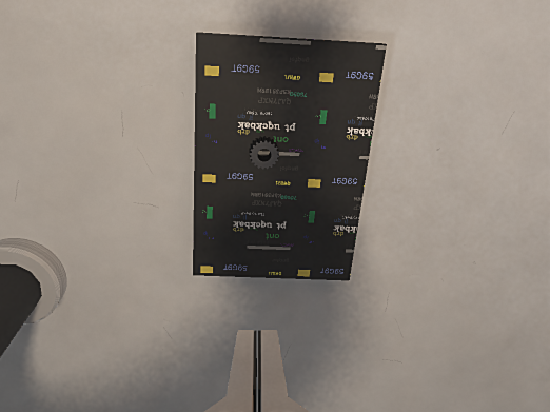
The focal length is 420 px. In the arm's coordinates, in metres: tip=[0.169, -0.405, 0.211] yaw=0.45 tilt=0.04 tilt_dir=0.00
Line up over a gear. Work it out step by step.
Gear: at (263, 159)
Where the gripper would land: (248, 146)
Offset right in the picture: about 0.013 m
Offset up in the picture: about -0.010 m
Picture right, in the arm's axes = (cos(yaw), sin(yaw)) = (cos(0.45), sin(0.45)) = (0.900, 0.435)
Picture up, in the arm's axes = (-sin(yaw), cos(yaw)) = (-0.435, 0.900)
Move = offset right * picture right + offset up * picture up = 0.013 * (0.900, 0.435) + (-0.010) * (-0.435, 0.900) = (0.016, -0.003) m
Target = tip + move = (0.169, -0.405) + (0.016, -0.003) = (0.185, -0.408) m
Distance to move = sqrt(0.016^2 + (-0.003)^2) = 0.016 m
Lined up already (within 0.02 m)? 0.016 < 0.02, so yes
